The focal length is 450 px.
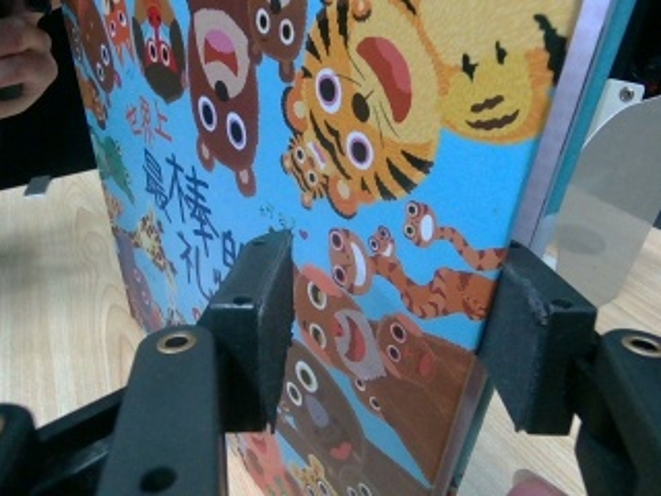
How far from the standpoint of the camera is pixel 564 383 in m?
0.073

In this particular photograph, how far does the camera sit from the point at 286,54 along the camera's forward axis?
0.320 ft

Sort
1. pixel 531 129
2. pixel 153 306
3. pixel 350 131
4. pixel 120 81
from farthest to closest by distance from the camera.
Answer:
1. pixel 153 306
2. pixel 120 81
3. pixel 350 131
4. pixel 531 129

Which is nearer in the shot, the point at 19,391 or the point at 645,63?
the point at 19,391

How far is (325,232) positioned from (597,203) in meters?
0.206

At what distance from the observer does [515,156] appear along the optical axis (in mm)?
66

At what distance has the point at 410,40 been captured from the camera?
2.89 inches

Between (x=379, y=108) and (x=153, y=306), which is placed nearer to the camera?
(x=379, y=108)

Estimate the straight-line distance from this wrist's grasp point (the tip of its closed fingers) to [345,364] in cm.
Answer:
3.0

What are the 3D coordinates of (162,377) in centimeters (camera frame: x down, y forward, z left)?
(1.8, 6.1, 2.3)

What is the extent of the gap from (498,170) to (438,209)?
0.014 metres

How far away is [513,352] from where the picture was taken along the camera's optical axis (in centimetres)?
7.6

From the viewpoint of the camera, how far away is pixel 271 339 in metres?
0.083

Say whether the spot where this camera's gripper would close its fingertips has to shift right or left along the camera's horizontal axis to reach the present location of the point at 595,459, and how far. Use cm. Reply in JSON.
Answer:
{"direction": "right", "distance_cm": 3.0}

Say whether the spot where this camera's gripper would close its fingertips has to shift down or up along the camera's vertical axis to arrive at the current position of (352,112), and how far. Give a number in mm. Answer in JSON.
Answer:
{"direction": "up", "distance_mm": 33}

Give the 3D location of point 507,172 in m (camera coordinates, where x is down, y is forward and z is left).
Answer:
(-0.011, 0.067, -0.027)

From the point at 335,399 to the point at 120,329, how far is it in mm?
250

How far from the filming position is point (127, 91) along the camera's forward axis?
0.214m

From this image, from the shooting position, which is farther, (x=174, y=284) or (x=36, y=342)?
(x=36, y=342)

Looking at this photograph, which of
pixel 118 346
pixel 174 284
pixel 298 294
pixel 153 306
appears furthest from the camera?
pixel 118 346

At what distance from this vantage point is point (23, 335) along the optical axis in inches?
13.10

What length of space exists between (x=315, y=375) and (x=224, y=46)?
10.6 cm

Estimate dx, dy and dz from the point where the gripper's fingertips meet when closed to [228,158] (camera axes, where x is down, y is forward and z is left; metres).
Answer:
(-0.037, 0.043, 0.045)

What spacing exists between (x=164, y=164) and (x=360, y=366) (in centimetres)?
13.8

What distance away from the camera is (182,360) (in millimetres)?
64

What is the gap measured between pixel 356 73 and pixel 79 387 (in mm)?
297

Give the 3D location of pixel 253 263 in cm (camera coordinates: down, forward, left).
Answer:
(0.3, 8.8, 1.5)
